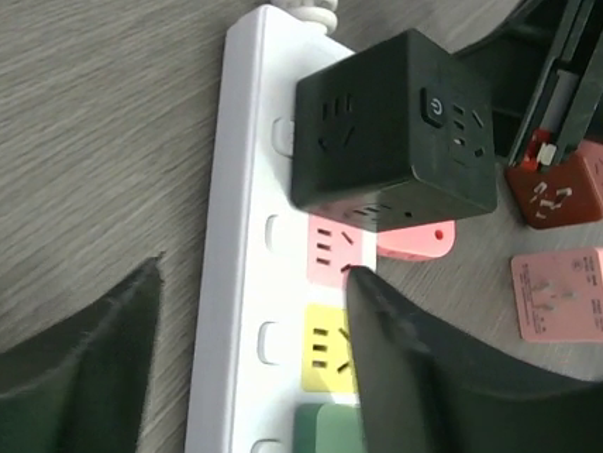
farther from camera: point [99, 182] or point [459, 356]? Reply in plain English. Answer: Between point [99, 182] and point [459, 356], the greater distance from the camera belongs to point [99, 182].
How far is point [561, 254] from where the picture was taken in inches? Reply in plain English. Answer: The distance from the camera to point [561, 254] is 14.9 in.
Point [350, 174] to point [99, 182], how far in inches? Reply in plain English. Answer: Between point [350, 174] and point [99, 182], the distance is 3.7 in.
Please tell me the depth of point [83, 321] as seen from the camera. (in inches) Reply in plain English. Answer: Point [83, 321] appears at a camera distance of 3.8 in.
